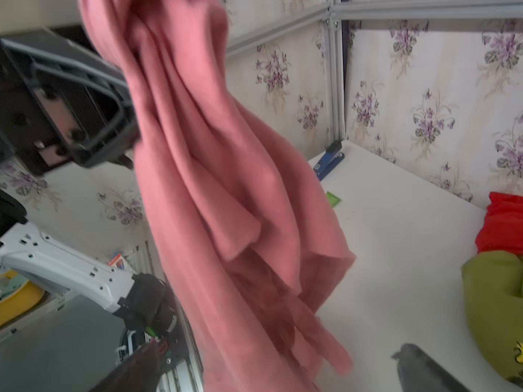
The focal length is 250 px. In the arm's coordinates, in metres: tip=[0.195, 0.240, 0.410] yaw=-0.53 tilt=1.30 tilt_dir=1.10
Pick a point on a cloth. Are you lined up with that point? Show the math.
Cloth: pixel (231, 210)
Where the gripper would land if lowered vertically: below the picture
Gap right in the picture ≈ -0.016 m
Gap up in the picture ≈ 0.055 m
Picture right, in the arm's axes = (cos(yaw), sin(yaw)) = (cos(-0.53), sin(-0.53)) = (0.863, -0.506)
Picture up, in the arm's axes = (-sin(yaw), cos(yaw)) = (0.506, 0.863)
Move = gap right × picture right + gap up × picture up = -0.016 × (0.863, -0.506) + 0.055 × (0.506, 0.863) = (0.014, 0.056) m
Goal = tip + move = (0.195, 0.240) + (0.014, 0.056) = (0.209, 0.296) m
Length of the move = √(0.014² + 0.056²) = 0.058 m
Lined up (within 0.02 m)? 0.058 ≥ 0.02, so no
